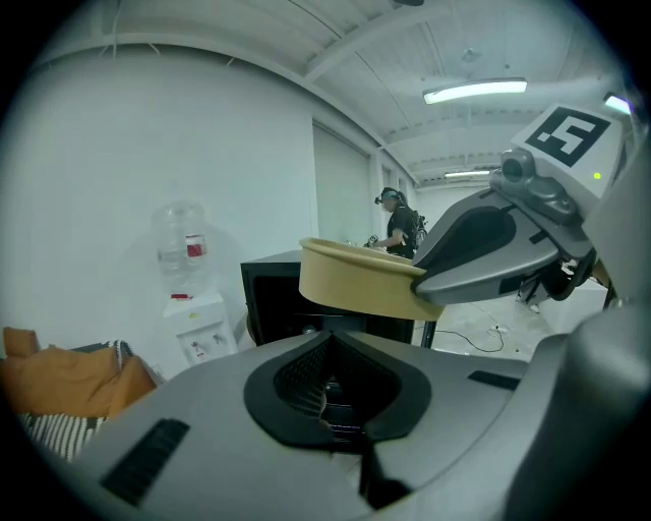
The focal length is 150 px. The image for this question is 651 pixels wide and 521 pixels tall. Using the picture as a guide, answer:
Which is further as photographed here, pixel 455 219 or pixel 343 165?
pixel 343 165

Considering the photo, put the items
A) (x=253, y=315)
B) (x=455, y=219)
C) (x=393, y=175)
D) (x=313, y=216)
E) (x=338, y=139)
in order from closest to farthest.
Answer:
(x=455, y=219)
(x=253, y=315)
(x=313, y=216)
(x=338, y=139)
(x=393, y=175)

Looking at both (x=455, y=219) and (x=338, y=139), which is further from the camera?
(x=338, y=139)

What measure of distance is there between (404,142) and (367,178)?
99.5cm

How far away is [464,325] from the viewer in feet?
4.826

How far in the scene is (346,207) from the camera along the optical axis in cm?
208.5

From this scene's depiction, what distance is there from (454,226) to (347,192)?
2197 mm

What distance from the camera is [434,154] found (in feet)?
8.599

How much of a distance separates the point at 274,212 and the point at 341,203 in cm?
111.3

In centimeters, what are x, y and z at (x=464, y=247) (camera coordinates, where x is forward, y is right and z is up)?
(9.9, 11.0, 0.8)

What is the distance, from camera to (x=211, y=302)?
0.605m

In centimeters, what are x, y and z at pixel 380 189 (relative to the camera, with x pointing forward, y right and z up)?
(257.8, 96.8, 124.6)

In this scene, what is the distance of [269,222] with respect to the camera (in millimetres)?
1117

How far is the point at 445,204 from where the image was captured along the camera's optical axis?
3527 millimetres

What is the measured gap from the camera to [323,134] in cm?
168.7

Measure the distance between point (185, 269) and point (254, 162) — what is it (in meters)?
0.885

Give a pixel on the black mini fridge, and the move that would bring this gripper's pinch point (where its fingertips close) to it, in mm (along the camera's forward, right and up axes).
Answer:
[275, 300], offset (317, -162, -72)

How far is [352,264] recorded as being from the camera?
10.3cm
